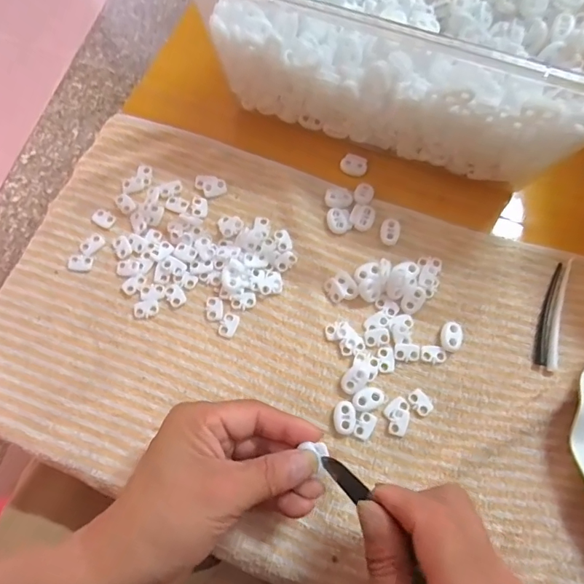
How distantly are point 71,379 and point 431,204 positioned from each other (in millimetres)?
312

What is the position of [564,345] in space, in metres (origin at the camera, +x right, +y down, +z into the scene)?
(0.205, 0.040, 0.339)

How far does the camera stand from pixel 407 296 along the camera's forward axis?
34.0 centimetres

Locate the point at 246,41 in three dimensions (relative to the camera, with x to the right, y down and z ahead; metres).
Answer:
(-0.031, -0.171, 0.308)

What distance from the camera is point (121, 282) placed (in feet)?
1.14

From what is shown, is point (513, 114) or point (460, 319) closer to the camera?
point (513, 114)

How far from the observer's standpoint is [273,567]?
0.948ft

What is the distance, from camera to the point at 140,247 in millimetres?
352

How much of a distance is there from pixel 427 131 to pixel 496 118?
0.178 ft

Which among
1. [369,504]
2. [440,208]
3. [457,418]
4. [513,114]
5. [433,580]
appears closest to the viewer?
[433,580]

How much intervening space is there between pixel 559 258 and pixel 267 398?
25.3 cm

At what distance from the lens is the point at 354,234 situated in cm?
36.0

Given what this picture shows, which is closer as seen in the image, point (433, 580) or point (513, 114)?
point (433, 580)

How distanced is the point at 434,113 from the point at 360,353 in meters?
0.17

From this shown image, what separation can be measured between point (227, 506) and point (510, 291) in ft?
0.85

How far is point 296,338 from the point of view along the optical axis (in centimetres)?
33.6

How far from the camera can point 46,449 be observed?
0.31 meters

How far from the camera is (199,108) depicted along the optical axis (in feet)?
1.38

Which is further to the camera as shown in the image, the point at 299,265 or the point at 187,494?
the point at 299,265

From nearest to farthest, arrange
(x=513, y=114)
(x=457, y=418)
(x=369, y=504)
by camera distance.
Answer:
(x=369, y=504), (x=513, y=114), (x=457, y=418)

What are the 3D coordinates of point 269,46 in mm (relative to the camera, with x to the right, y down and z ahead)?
(-16, -166, 305)

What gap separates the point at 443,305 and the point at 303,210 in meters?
0.13

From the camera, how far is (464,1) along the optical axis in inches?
13.12
